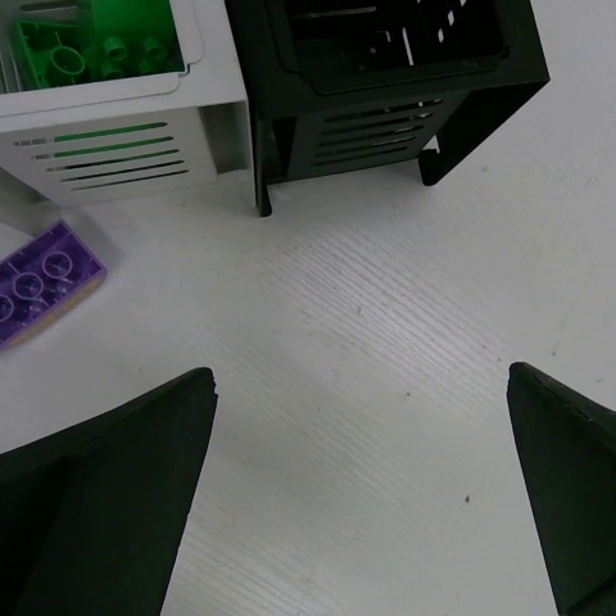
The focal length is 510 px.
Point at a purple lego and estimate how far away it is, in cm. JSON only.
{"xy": [30, 289], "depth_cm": 24.2}
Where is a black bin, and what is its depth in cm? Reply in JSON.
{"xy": [354, 82], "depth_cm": 16.7}
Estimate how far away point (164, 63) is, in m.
0.23
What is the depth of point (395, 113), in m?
0.20
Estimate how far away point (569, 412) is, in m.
0.10
